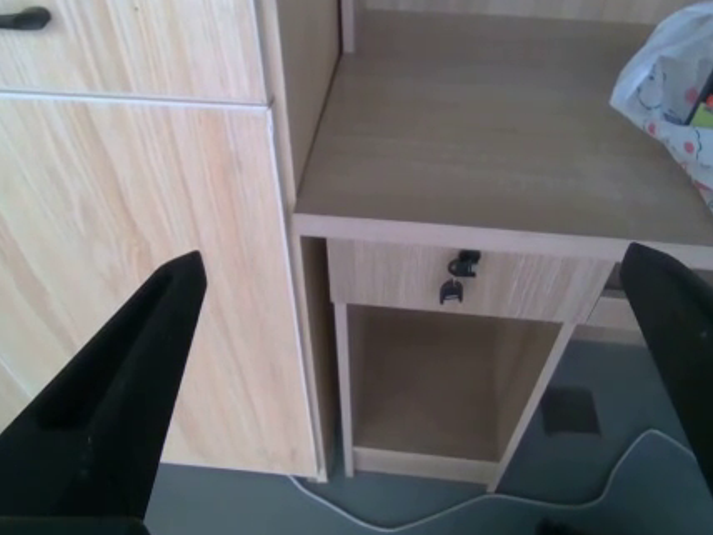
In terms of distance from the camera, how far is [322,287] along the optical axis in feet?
2.101

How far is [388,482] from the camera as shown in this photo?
0.972m

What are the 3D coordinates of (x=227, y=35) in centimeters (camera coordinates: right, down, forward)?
(-8.9, -16.0, 38.3)

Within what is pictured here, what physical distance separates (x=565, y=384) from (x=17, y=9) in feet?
3.435

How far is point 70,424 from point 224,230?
441 mm

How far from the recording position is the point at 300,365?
2.186 ft

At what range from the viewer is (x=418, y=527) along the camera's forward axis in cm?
92.7

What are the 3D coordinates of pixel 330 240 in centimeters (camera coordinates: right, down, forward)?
(-2.5, -2.4, 53.0)

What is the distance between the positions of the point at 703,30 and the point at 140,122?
0.559m

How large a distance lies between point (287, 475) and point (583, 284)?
0.667 m

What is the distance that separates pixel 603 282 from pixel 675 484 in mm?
660

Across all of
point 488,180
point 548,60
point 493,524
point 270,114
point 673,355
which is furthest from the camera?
point 493,524

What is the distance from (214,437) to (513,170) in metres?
0.587

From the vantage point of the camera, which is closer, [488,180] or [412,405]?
[488,180]

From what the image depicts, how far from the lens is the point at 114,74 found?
40.9cm

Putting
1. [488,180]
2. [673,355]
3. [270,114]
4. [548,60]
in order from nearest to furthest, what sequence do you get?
[673,355]
[270,114]
[488,180]
[548,60]

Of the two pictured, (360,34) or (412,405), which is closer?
(360,34)

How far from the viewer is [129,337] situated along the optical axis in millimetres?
99

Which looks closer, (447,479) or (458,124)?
(458,124)

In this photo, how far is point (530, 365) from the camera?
0.739 metres

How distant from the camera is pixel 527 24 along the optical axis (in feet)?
2.422

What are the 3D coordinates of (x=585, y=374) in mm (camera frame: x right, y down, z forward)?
(466, 219, 1093)

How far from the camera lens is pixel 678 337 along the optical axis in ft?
0.340
